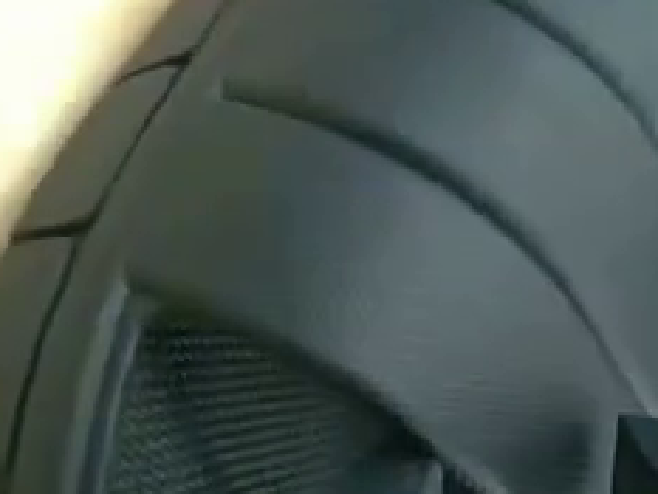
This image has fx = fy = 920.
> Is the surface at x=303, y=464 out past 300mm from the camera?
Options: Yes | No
No
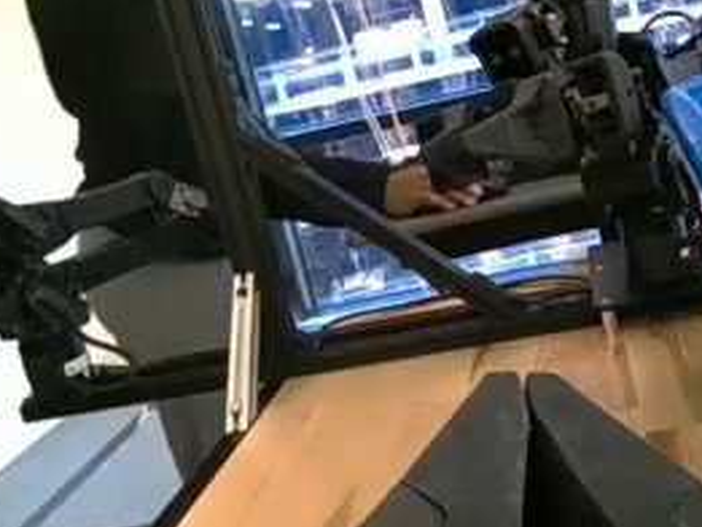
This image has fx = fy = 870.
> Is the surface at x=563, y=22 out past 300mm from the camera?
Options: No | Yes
Yes
